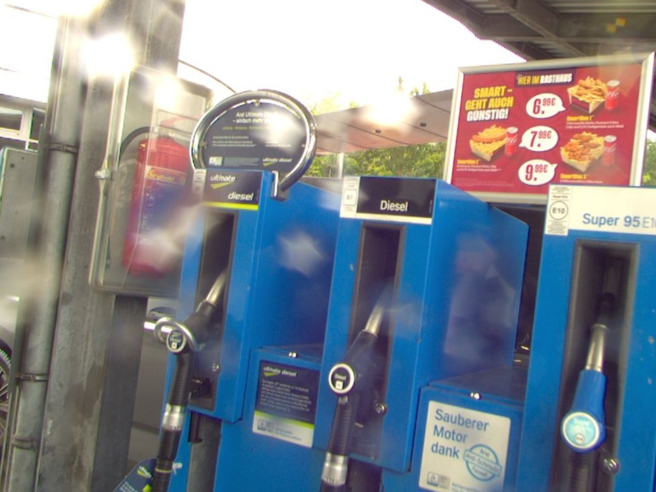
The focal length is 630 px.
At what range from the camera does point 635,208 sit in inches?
47.1

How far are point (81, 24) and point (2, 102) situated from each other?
1329cm

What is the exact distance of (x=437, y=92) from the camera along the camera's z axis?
49.9 inches

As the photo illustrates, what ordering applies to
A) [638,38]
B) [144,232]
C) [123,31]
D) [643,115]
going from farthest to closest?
1. [123,31]
2. [144,232]
3. [638,38]
4. [643,115]

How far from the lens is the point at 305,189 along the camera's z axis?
1422 millimetres

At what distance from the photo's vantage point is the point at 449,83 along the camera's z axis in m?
1.32

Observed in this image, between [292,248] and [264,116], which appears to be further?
[292,248]

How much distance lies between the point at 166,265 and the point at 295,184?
605mm

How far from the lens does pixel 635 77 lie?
1.17 metres

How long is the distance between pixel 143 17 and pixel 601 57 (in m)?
1.38

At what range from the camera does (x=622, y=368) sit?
216cm

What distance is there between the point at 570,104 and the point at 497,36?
21cm

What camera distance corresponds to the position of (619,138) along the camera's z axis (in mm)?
1234

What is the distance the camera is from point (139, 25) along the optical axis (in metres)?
2.04

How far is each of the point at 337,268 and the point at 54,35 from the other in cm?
133

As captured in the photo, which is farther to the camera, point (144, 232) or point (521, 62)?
point (144, 232)

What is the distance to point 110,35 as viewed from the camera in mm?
2036

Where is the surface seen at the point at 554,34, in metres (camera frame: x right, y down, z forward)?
(0.48, -0.43, 1.33)

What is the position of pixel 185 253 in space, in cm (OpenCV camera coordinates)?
(-43, 2, 193)

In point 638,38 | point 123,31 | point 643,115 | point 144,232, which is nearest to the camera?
point 643,115

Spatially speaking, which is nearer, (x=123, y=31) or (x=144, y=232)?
(x=144, y=232)

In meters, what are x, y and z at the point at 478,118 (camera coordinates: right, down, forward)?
(0.32, -0.26, 1.36)

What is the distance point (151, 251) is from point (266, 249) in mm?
604
